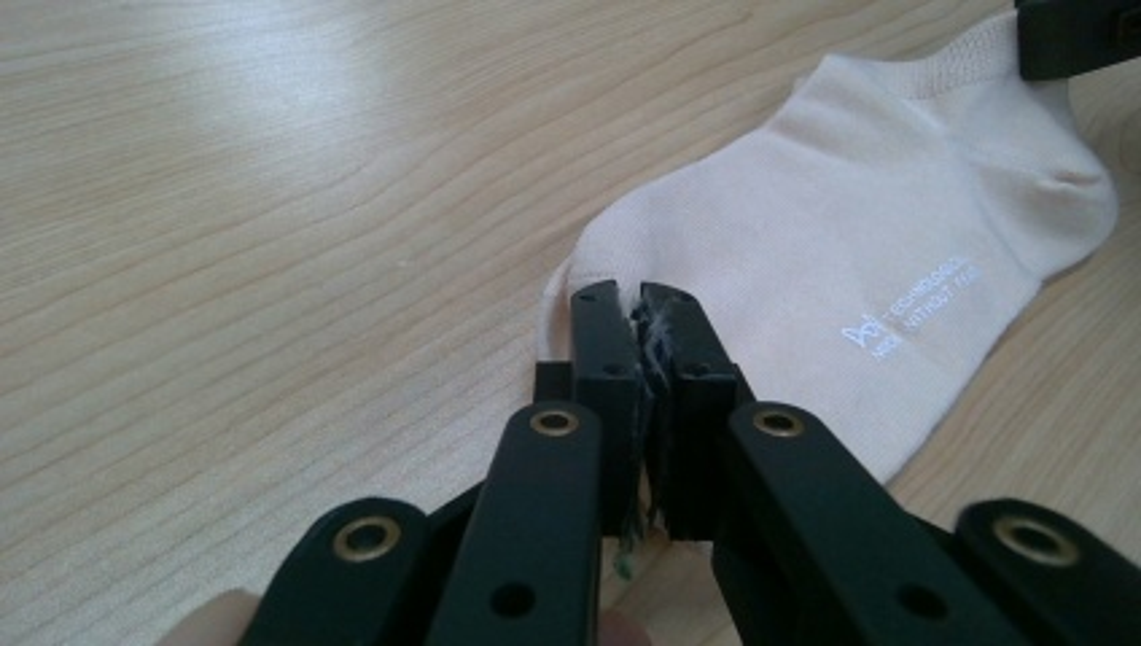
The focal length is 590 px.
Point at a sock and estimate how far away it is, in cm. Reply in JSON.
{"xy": [865, 235], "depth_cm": 15.0}
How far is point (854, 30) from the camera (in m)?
0.226
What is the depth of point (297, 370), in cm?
12.5
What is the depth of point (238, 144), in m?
0.156
